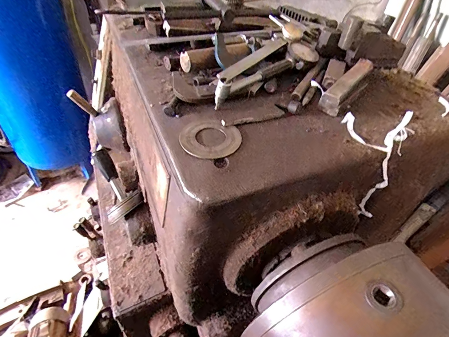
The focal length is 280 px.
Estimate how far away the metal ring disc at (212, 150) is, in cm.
34.1
